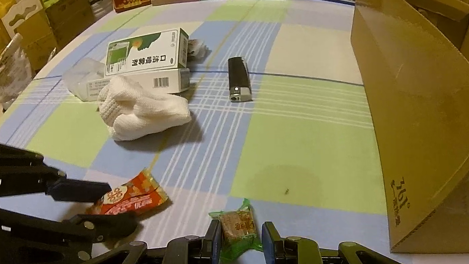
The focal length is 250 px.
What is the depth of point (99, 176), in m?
0.22
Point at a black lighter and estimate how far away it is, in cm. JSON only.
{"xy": [239, 80], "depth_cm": 27.8}
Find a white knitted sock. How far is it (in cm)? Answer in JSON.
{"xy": [141, 115], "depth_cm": 20.4}
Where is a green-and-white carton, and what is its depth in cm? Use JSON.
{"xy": [148, 65], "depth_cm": 28.6}
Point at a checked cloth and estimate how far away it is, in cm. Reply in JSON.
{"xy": [310, 142], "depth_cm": 22.5}
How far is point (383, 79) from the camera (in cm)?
19.7
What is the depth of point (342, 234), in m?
0.17
